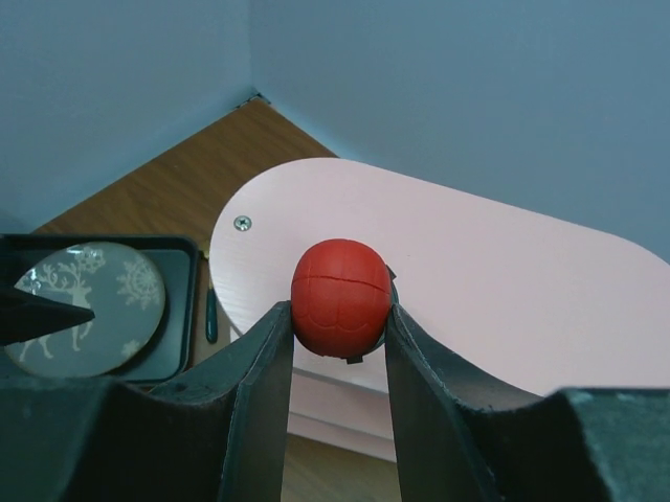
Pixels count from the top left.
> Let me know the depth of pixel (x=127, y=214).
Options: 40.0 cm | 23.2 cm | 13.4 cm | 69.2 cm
69.2 cm
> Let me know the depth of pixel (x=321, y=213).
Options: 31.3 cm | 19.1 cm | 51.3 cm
31.3 cm
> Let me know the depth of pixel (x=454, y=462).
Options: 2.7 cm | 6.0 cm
6.0 cm
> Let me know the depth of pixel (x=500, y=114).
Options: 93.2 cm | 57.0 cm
57.0 cm
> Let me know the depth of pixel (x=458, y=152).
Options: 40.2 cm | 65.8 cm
65.8 cm
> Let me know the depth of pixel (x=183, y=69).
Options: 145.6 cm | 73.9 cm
73.9 cm
